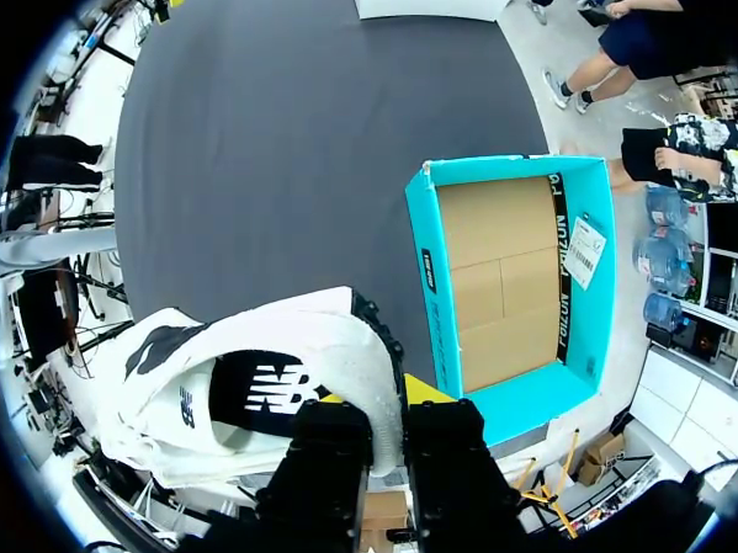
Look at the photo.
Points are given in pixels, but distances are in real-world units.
For the log: distance between point column 537, row 113 and point column 598, row 370?

50.2 cm

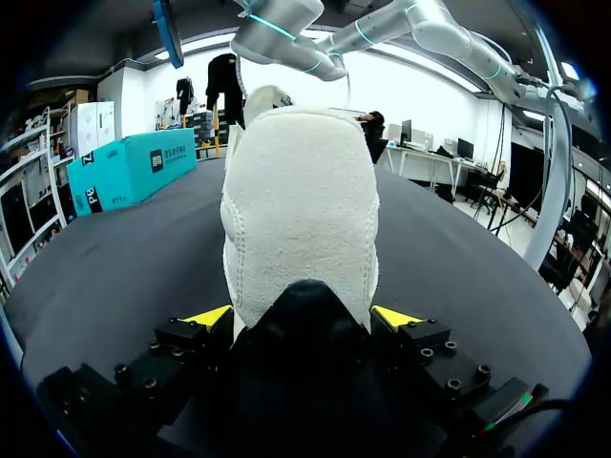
For the log: distance between point column 218, row 238 and point column 424, row 173?

417.7 cm

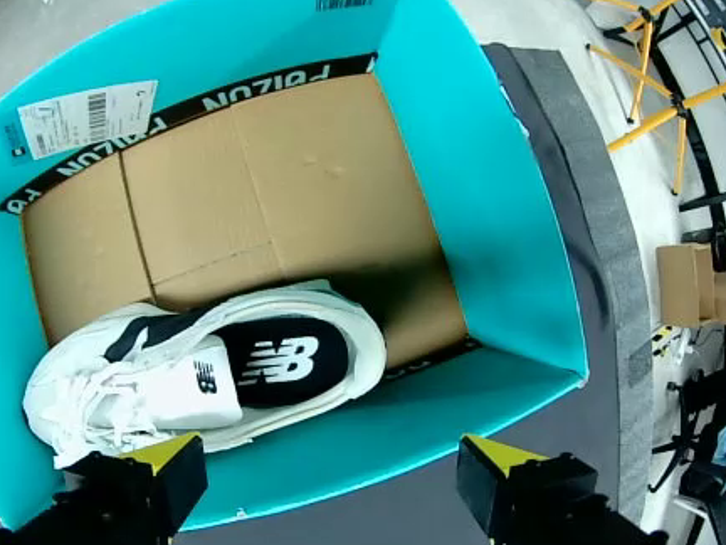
For the log: distance between the white tag located at column 89, row 118 and point column 190, row 424?

23.9 cm

